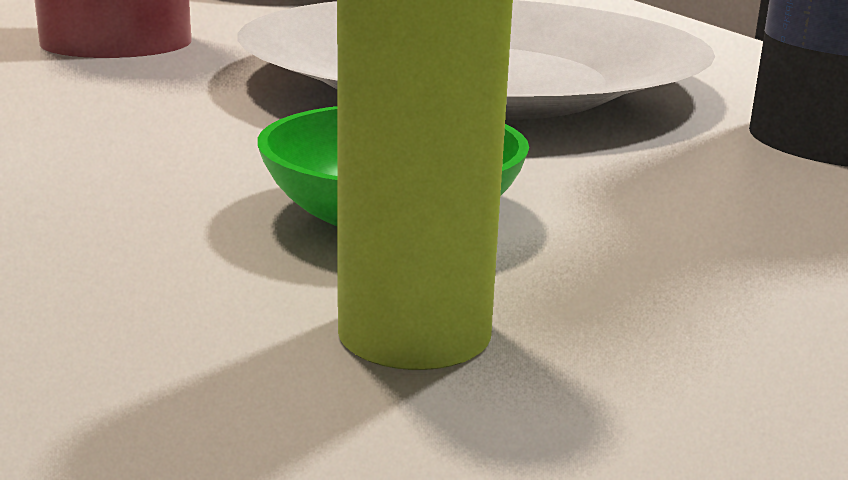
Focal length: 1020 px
Between the point at (773, 51) and the point at (179, 222), what's closest to the camera?
the point at (179, 222)

Between the point at (628, 243) and the point at (352, 101), what's closest to the camera?
the point at (352, 101)

Between the point at (499, 265) and the point at (366, 46), what's closest to the camera?
the point at (366, 46)

